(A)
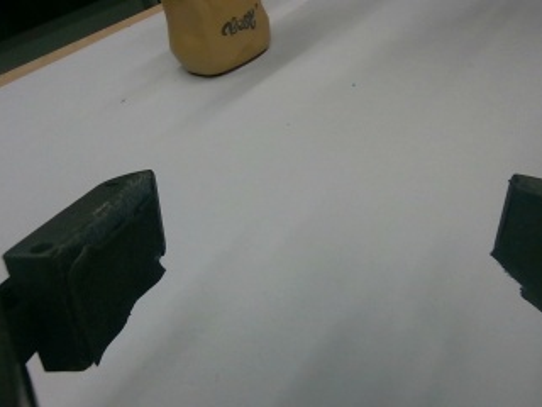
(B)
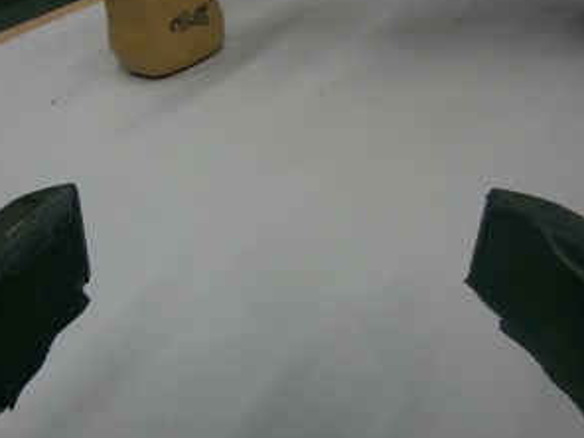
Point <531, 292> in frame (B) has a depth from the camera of 8.1 centimetres.
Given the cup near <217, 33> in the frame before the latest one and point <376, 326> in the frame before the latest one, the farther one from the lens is the cup near <217, 33> in the frame before the latest one.
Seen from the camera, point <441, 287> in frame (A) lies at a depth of 14.1 centimetres.
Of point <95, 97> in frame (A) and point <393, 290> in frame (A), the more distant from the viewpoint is point <95, 97> in frame (A).
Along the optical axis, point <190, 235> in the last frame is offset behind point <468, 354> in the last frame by 4.1 centimetres.
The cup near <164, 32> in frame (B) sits 27.2 centimetres from the camera.
